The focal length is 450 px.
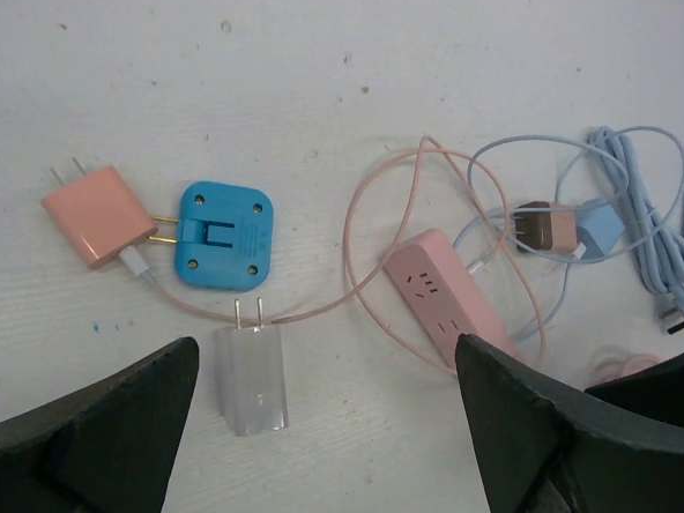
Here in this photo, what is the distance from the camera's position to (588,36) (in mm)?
461

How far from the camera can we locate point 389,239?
0.337 m

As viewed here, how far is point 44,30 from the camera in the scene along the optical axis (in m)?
0.271

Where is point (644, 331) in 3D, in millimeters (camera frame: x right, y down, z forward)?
(297, 73, 429)

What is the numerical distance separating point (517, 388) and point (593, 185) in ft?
1.331

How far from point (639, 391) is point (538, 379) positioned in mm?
262

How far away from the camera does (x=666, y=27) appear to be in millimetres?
515

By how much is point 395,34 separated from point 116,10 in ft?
0.670

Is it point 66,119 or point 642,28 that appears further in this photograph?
point 642,28

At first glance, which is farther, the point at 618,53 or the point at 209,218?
the point at 618,53

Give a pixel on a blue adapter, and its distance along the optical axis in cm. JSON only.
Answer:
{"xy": [221, 231], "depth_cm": 27.7}

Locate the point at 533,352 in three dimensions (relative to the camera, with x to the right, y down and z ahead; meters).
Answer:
(0.161, 0.081, 0.373)

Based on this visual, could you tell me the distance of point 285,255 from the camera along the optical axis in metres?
0.305

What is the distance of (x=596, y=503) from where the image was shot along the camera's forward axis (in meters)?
0.065

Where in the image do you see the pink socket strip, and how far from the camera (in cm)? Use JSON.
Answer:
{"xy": [438, 299], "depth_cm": 30.7}

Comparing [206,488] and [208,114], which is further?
[208,114]

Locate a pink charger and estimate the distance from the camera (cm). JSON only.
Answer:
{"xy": [93, 215], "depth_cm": 24.3}

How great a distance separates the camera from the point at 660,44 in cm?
50.7

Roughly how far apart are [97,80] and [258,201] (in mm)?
121

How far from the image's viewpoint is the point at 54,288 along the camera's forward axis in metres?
0.253

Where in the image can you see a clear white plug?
[254, 380]
